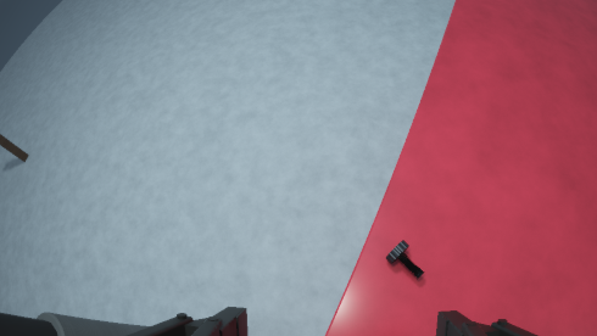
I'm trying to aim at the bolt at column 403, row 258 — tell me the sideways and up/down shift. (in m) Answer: Shift 0.055 meters to the right and 0.015 meters up.
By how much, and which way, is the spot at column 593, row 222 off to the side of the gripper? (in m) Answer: Maybe 0.297 meters to the right.
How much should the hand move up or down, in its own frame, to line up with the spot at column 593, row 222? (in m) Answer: Moving 0.047 meters up aligns it.
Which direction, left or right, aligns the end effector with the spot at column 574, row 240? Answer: Should be right.
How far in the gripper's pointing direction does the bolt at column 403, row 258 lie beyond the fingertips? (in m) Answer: 0.137 meters in the pointing direction.
